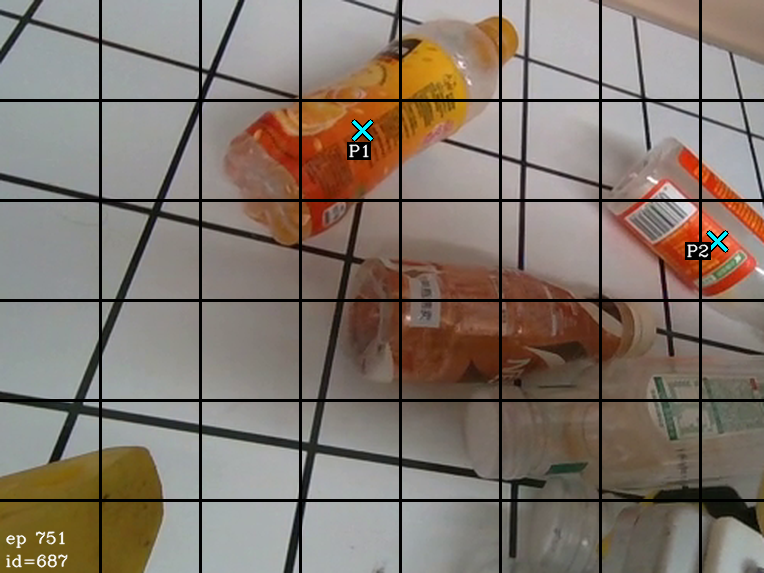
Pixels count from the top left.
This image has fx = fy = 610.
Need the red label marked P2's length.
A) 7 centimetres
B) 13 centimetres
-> A)
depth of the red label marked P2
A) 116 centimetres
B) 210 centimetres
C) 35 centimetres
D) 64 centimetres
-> C)
